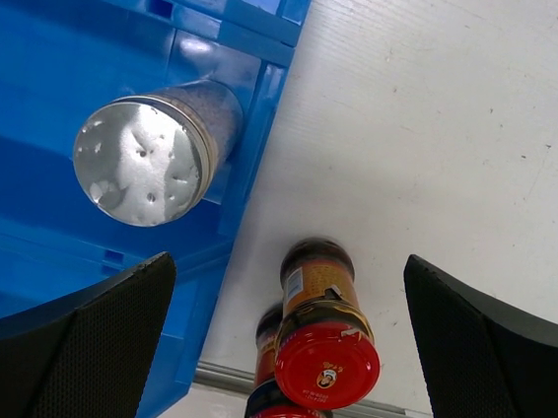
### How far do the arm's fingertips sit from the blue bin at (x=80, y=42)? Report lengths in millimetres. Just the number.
254

